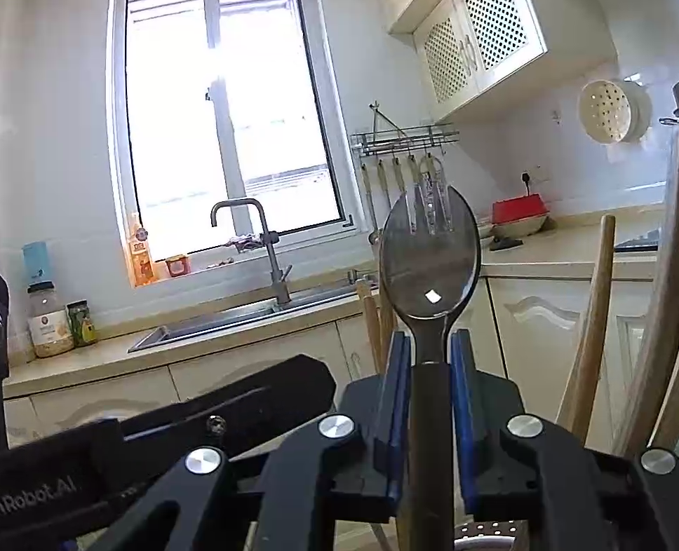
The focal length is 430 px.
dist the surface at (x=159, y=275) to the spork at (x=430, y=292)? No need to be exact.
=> about 153 cm
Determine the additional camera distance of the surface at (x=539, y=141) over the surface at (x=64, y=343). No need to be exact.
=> about 25 cm
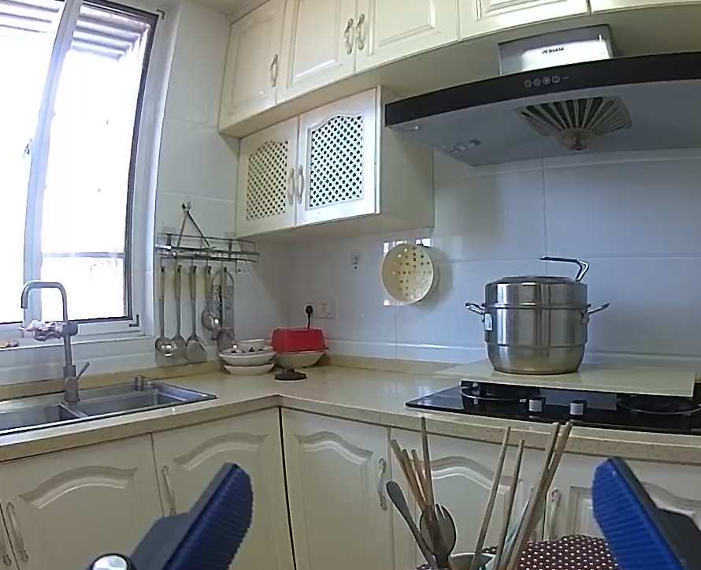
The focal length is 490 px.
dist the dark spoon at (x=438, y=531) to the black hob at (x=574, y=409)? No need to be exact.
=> about 69 cm
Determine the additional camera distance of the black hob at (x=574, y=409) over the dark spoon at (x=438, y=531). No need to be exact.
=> about 55 cm
